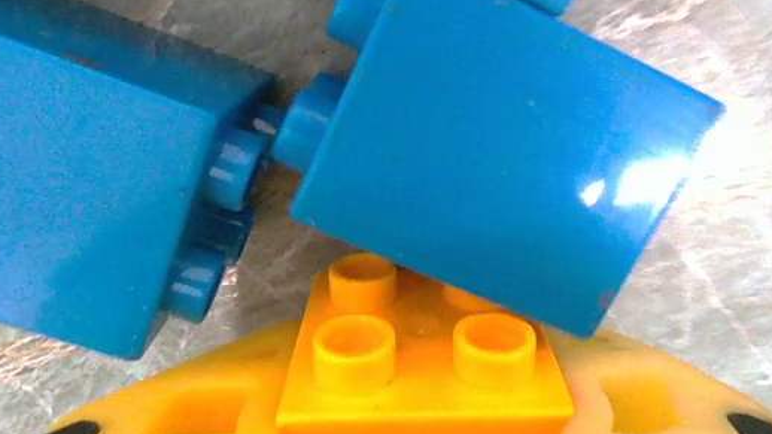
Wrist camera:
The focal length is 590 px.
Q: If the photo were rotated 90 degrees clockwise, which would be further right: the small blue brick at pixel column 494, row 151 or the orange-yellow brick at pixel column 421, row 384?
A: the small blue brick
Q: With y measured downward from the top of the image, whose center has the higher y number, the orange-yellow brick at pixel column 421, row 384 or the small blue brick at pixel column 494, row 151?
A: the orange-yellow brick
